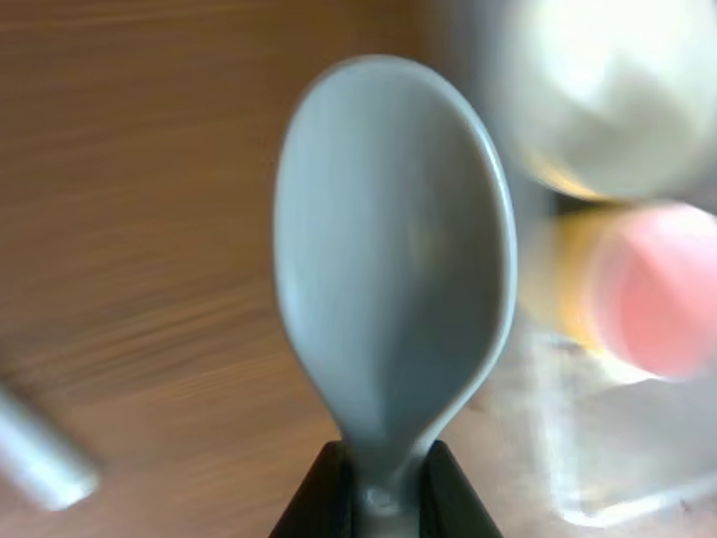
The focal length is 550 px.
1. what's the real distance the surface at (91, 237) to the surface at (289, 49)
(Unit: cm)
~13.5 centimetres.
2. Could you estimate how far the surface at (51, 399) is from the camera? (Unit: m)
~0.277 metres.
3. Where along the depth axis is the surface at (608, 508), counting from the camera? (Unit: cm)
~36.8 centimetres.
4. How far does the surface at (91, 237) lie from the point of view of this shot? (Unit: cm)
~27.2 centimetres.
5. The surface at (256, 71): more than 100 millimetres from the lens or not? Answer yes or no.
Yes.
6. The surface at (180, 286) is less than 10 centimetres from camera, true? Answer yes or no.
No.
